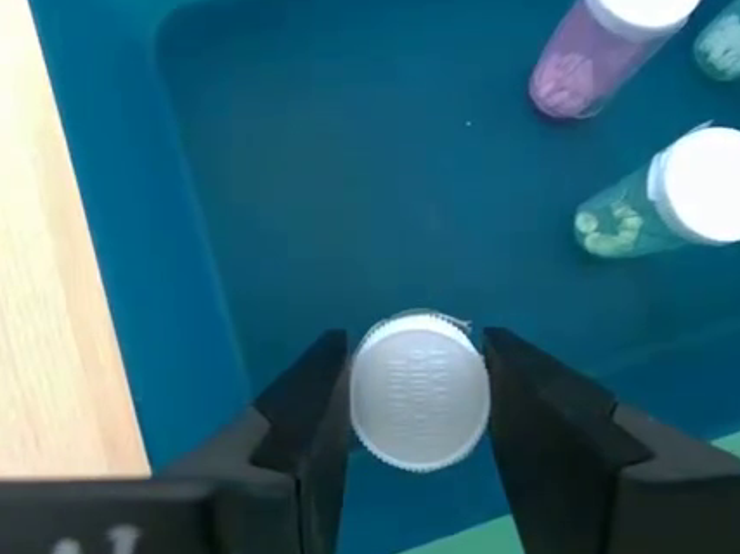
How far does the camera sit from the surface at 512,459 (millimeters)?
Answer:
Around 90 millimeters.
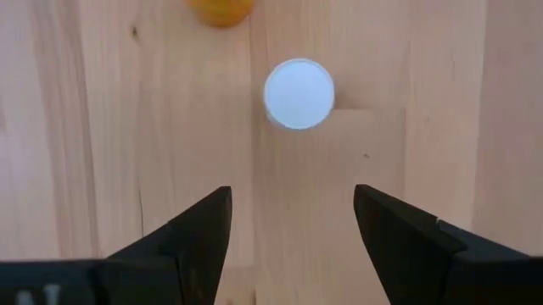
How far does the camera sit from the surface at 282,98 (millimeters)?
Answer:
Around 103 millimeters.
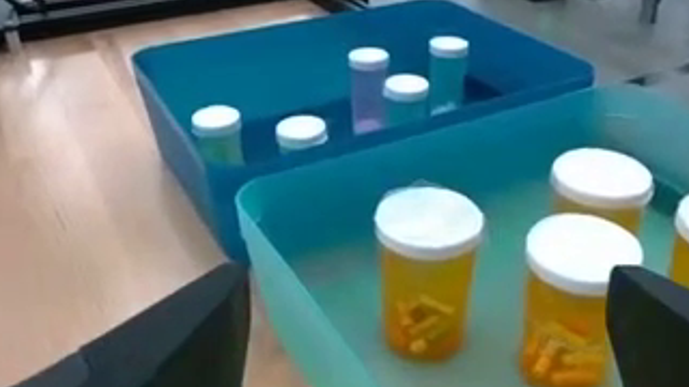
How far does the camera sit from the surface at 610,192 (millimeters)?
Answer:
Around 308 millimeters.
